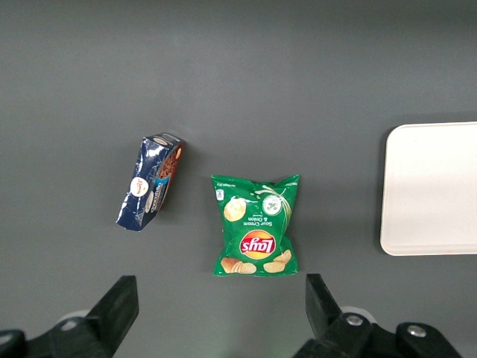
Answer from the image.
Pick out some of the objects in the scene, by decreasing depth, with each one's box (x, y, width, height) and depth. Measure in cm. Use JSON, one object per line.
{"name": "white tray", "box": [381, 122, 96, 134], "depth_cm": 56.5}
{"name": "green chip bag", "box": [211, 175, 89, 102], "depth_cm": 51.5}
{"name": "dark blue snack box", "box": [116, 133, 70, 98], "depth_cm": 44.7}

